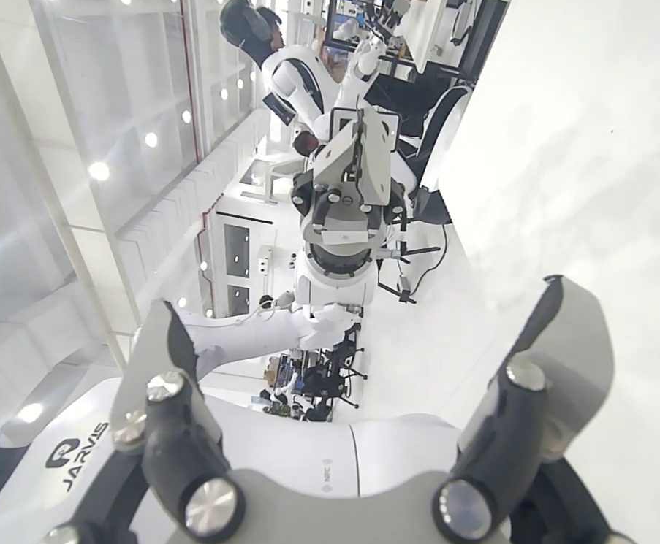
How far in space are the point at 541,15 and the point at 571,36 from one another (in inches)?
3.40

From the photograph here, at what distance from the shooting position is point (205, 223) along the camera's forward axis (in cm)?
602.4

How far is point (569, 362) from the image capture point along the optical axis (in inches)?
2.97

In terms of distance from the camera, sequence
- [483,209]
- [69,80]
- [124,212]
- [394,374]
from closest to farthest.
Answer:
1. [483,209]
2. [394,374]
3. [69,80]
4. [124,212]

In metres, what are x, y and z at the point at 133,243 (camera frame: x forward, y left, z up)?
(4.501, 2.541, 0.372)

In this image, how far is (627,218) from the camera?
0.694 feet

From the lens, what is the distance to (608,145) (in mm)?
239

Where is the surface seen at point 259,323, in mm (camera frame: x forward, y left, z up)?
(686, 135, -105)

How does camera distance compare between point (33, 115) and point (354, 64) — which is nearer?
point (354, 64)

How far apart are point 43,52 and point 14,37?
19.7cm

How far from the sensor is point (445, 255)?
2322 mm

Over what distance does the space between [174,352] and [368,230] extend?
18.5 centimetres

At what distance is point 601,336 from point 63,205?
4834mm

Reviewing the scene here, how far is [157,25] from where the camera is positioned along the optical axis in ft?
14.651

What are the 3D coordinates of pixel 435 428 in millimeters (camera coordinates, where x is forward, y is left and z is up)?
(482, -166, -238)

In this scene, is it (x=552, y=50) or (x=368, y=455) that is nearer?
(x=552, y=50)

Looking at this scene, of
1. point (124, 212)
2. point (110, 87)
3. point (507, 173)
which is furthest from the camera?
point (124, 212)

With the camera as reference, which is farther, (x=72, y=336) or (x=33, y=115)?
(x=72, y=336)

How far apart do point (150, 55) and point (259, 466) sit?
18.105 ft

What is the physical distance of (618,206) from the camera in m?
0.220

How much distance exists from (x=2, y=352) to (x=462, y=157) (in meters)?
5.018

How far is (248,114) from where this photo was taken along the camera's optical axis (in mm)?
6411

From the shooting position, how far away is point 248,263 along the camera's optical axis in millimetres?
6098
